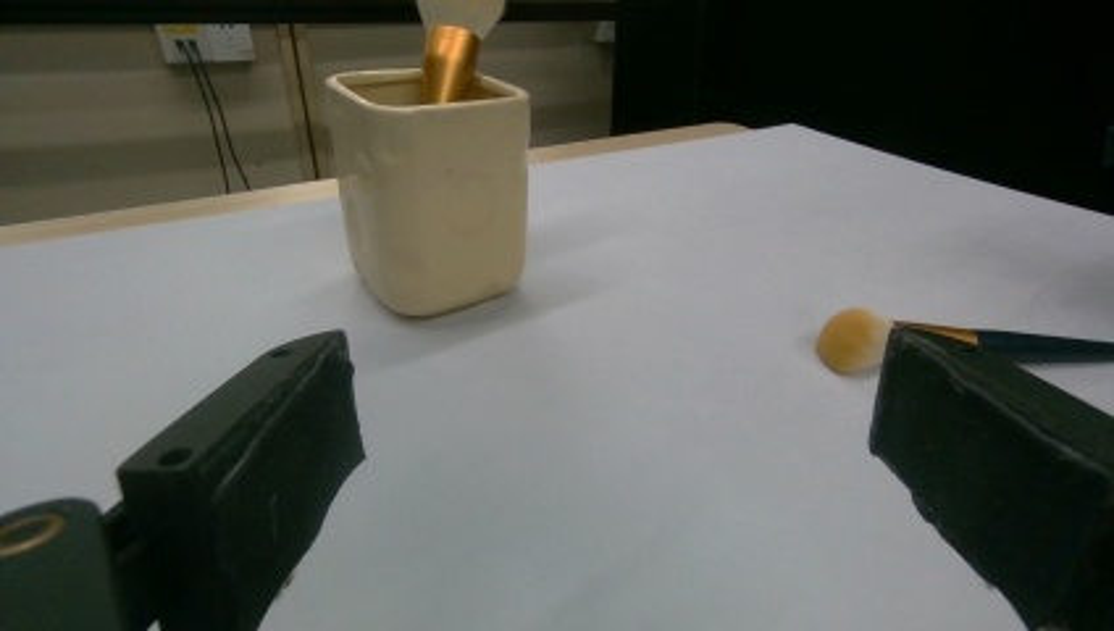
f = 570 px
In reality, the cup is ten centimetres wide.
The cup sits twenty-six centimetres from the camera.
